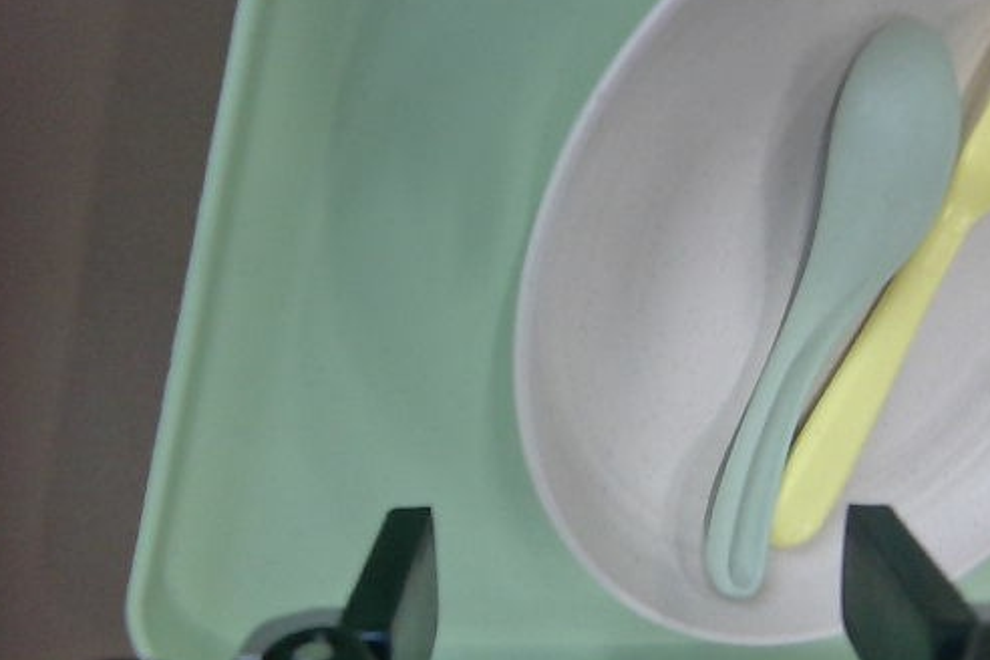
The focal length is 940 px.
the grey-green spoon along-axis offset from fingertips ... 7.9 cm
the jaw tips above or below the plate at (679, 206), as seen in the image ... below
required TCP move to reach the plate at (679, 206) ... 1.2 cm to the right, then 5.2 cm up, then 7.2 cm forward
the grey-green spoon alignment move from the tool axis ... 6.3 cm to the right, then 7.2 cm up
